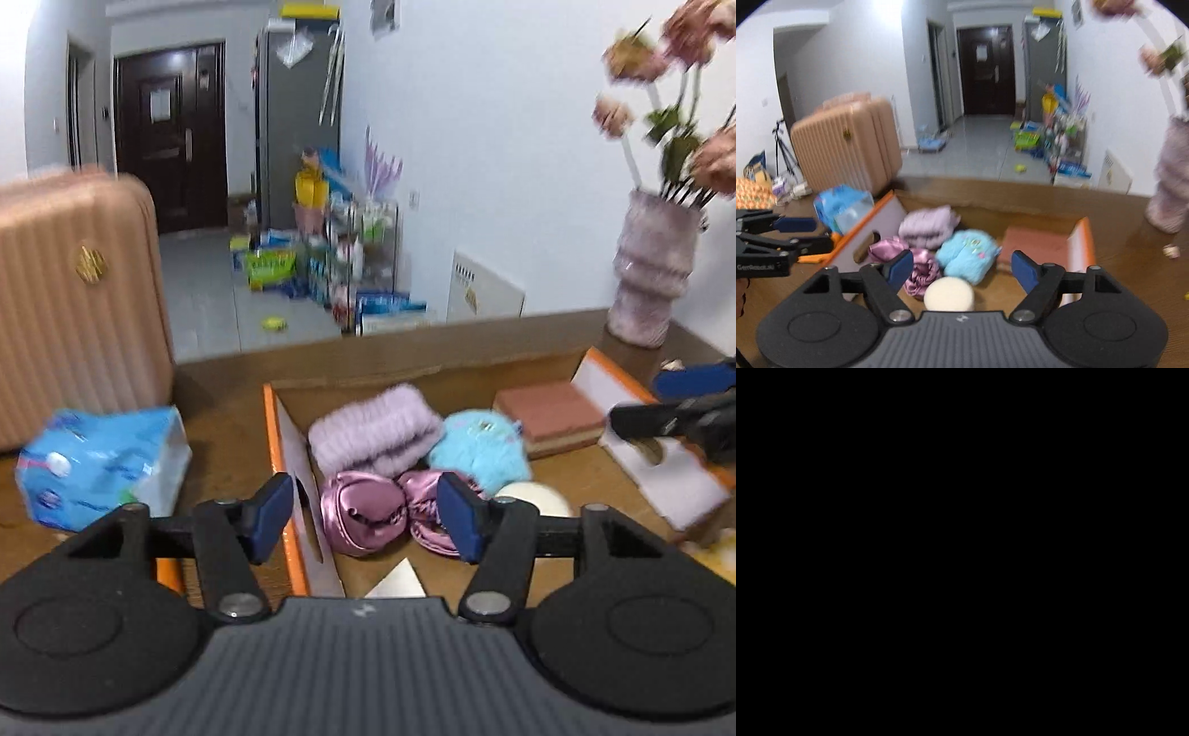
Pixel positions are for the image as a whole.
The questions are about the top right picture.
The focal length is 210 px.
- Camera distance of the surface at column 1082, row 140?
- 1.603 m
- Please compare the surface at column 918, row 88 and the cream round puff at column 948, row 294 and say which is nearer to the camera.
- the cream round puff at column 948, row 294
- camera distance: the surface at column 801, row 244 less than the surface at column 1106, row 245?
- yes
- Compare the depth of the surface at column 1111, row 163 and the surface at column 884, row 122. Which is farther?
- the surface at column 1111, row 163
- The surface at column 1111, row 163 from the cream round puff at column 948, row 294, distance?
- 1.262 m
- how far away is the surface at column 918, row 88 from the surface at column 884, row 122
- 2.570 m
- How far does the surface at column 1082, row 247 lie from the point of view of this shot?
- 0.240 m
